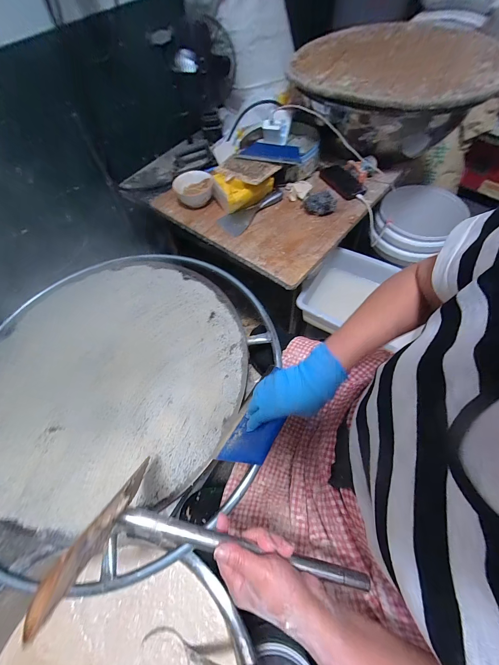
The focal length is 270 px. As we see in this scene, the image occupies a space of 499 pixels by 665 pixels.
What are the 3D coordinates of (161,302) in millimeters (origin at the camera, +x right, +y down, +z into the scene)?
(-207, -71, 632)

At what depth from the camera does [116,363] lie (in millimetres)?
565

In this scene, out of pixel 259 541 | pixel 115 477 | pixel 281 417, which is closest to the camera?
pixel 259 541

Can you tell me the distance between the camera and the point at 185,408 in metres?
0.502

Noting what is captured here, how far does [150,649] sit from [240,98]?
1.696m

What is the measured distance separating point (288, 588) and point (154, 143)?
1.455 metres

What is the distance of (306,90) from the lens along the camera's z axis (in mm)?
774

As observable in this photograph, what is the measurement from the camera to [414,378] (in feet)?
0.859

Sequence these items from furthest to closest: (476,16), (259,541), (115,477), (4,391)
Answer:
1. (476,16)
2. (4,391)
3. (115,477)
4. (259,541)

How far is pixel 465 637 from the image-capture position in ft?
0.572

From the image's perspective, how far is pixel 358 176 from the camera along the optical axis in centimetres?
81.1

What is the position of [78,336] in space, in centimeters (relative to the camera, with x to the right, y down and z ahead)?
(-37.7, 0.8, 59.0)

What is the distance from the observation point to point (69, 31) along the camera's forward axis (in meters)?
0.741

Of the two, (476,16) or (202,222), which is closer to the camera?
(202,222)

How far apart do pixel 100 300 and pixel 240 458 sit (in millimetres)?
494

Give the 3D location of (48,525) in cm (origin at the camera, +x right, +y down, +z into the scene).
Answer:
(-31.7, 30.5, 42.3)

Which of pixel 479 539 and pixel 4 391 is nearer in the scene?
pixel 479 539

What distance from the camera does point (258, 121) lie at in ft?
3.247

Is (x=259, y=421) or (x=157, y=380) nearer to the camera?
(x=259, y=421)

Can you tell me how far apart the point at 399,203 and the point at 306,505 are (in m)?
1.057

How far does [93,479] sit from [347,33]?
1411 millimetres

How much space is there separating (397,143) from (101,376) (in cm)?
103.1

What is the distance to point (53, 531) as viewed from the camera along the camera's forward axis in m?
0.417
